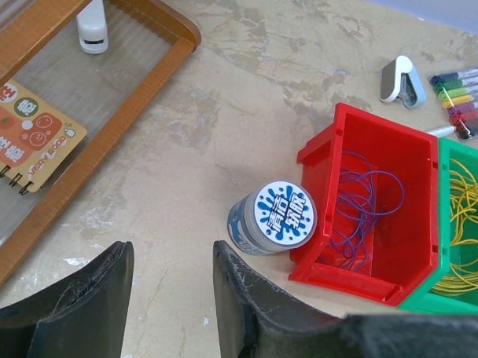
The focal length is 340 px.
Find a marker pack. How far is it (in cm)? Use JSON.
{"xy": [475, 90], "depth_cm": 47.9}
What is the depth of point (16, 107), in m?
0.321
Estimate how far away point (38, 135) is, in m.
0.318
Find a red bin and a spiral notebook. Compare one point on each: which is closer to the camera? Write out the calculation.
Red bin: at (398, 148), depth ≈ 36.8 cm
Spiral notebook: at (19, 136), depth ≈ 31.4 cm
Depths: 31.4 < 36.8
Closer to the camera: spiral notebook
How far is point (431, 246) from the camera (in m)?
0.315
